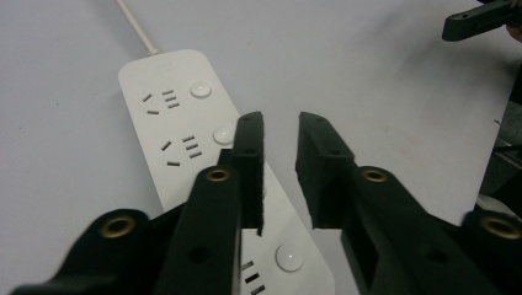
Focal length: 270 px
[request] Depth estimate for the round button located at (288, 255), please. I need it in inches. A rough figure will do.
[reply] roughly 6 in
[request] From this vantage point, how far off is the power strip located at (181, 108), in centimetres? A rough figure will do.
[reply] roughly 18 cm
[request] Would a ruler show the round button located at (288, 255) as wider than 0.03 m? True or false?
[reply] false
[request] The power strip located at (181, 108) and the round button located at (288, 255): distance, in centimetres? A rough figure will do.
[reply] roughly 12 cm
